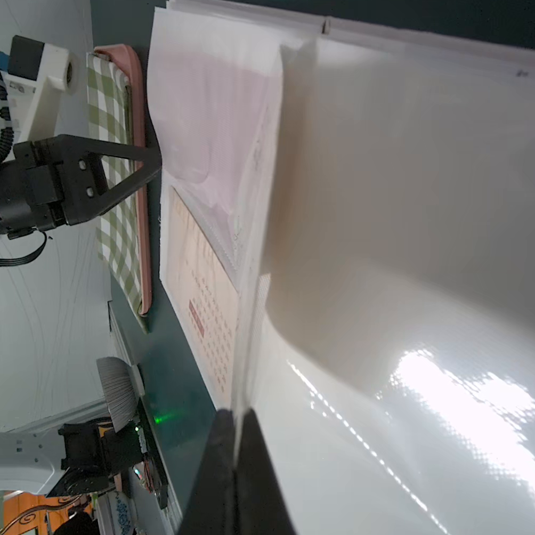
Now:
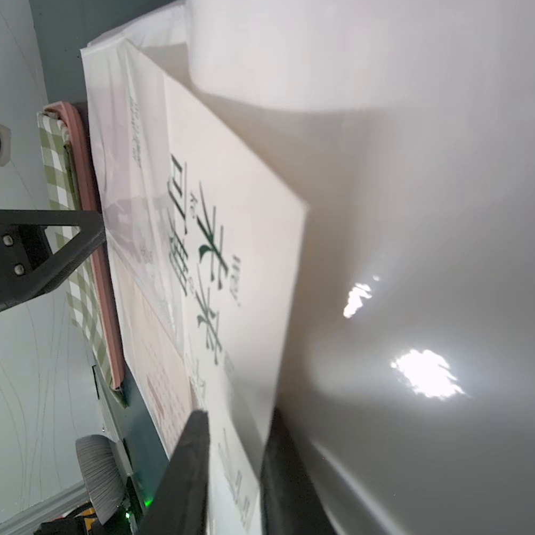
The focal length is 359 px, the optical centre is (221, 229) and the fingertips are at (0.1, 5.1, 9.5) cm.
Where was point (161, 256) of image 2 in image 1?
[233, 187]
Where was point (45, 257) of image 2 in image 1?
[104, 185]
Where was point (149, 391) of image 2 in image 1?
[189, 314]
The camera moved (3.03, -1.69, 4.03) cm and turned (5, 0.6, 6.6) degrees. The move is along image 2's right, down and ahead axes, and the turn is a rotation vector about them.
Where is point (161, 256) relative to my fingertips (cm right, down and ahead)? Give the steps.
Match in image 1: (233, 187)
Lens distortion: small
Without the rotation = (233, 187) rotated by (-5, -0.6, -6.6) degrees = (226, 218)
Disparity in x = 226 - 161 = 65 px
Pixels from centre = 226 - 221 = 5 px
Depth = (focal length * move right - pixels from centre * move ahead) / disparity = (359 * 3.03 - 5 * 4.03) / 65 = (1087.77 - 20.15) / 65 = 1067.62 / 65 = 16.4 cm
Right of the camera = (x - centre x) * depth / focal length = (161 - 221) * 16.4 / 359 = -2.7 cm
Down from the camera = (y - centre y) * depth / focal length = (256 - 229) * 16.4 / 359 = 1.2 cm
Offset = (right, down, depth) - fingertips = (-2.7, 1.2, 16.4) - (0.1, 5.1, 9.5) = (-2.8, -3.9, 6.9) cm
Is that point where the fingertips would close? no
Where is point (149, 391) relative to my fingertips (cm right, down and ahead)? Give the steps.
Match in image 1: (189, 314)
Lens distortion: small, but non-square pixels can throw off triangulation
Estimated depth ≈ 27.2 cm
Right of the camera ≈ -5.5 cm
Down from the camera ≈ 11.4 cm
Offset = (right, down, depth) - fingertips = (-5.5, 11.4, 27.2) - (0.1, 5.1, 9.5) = (-5.6, 6.3, 17.7) cm
Is that point where the fingertips would close? no
